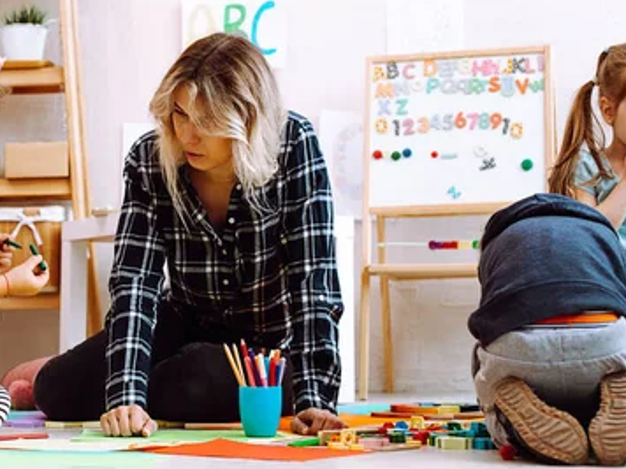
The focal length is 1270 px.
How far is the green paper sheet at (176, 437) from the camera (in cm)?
180.1
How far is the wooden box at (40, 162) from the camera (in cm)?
323.8
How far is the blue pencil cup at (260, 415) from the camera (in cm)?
175.2
